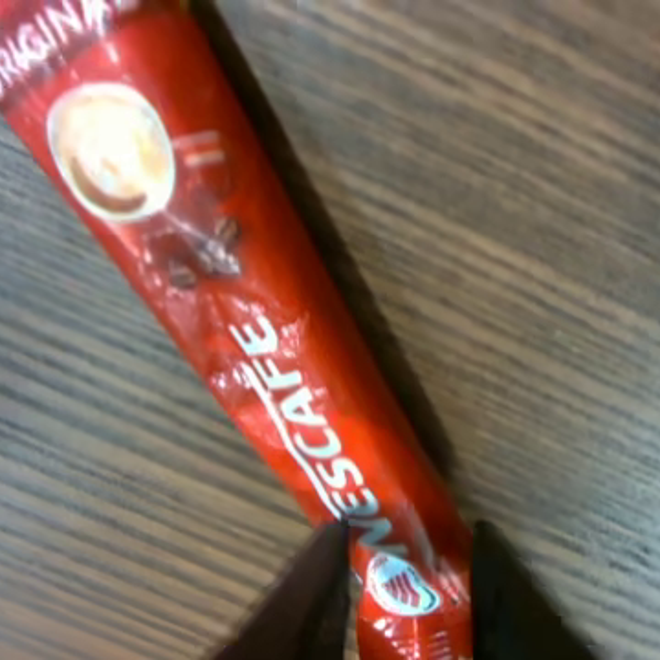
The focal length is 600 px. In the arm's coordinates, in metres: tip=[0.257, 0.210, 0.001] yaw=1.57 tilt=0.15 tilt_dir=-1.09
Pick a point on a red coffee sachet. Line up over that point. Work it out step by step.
Red coffee sachet: at (224, 314)
Going straight down, the gripper lands at: (407, 542)
Offset right in the image ≈ -0.025 m
Offset up in the image ≈ 0.038 m
Image right, in the arm's axes = (cos(yaw), sin(yaw)) = (cos(1.57), sin(1.57)) = (0.001, 1.000)
Image up, in the arm's axes = (-sin(yaw), cos(yaw)) = (-1.000, 0.001)
Move = offset right * image right + offset up * image up = -0.025 * (0.001, 1.000) + 0.038 * (-1.000, 0.001) = (-0.038, -0.025) m
New position = tip + move = (0.257, 0.210) + (-0.038, -0.025) = (0.219, 0.185) m
Length of the move = sqrt((-0.038)^2 + (-0.025)^2) = 0.045 m
Lined up before moving (within 0.02 m)? 0.045 >= 0.02, so no
